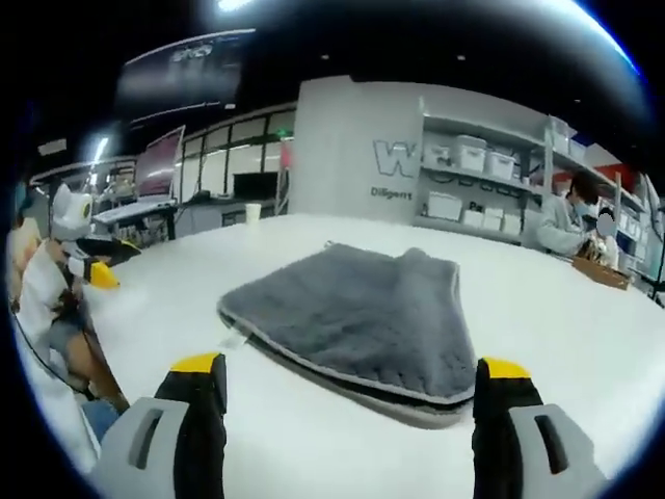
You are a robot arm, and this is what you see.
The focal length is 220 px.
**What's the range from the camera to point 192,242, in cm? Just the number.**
56.9

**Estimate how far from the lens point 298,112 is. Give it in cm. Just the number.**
257.8

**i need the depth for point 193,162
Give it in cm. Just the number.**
392.1

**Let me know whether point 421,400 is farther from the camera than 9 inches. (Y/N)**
N

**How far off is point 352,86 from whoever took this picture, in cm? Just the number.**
234.3

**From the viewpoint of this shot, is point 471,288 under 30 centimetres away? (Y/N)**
N

